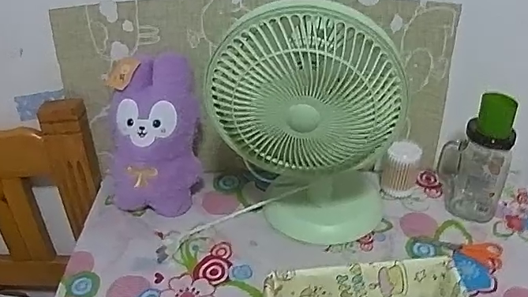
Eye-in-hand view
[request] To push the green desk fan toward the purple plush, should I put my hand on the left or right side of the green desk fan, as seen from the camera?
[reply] right
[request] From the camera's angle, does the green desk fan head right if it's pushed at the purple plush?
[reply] no
